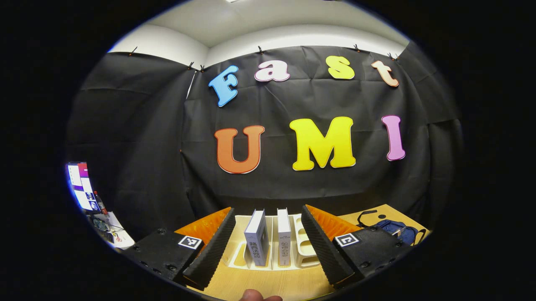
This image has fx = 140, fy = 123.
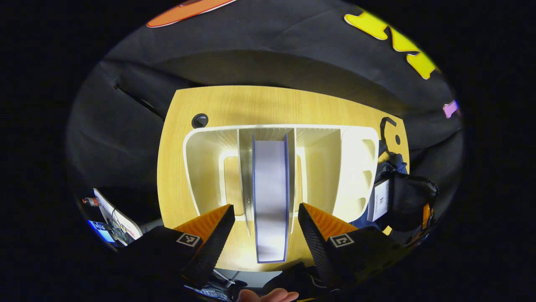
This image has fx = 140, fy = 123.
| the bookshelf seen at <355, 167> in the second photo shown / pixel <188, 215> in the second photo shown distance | 431 mm. |
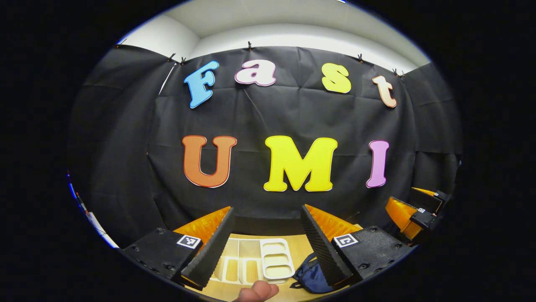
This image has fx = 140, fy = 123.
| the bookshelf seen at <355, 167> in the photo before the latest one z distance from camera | 191 mm. |
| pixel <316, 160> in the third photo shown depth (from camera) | 556 mm. |
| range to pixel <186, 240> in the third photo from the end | 62 mm. |
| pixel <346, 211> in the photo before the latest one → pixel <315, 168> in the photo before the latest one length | 130 mm. |
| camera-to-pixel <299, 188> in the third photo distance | 567 mm. |
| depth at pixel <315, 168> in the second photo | 286 mm. |
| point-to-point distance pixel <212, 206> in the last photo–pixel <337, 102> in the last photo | 844 mm. |
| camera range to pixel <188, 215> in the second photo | 293 mm. |
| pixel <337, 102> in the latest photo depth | 535 mm. |
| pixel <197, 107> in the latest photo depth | 567 mm. |
